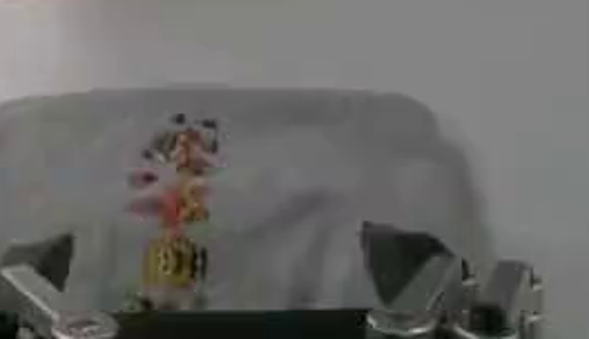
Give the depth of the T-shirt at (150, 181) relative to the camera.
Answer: Roughly 30.7 centimetres.
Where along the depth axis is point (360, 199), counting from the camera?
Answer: Roughly 30.3 centimetres.
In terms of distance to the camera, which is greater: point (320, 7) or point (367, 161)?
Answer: Point (320, 7).
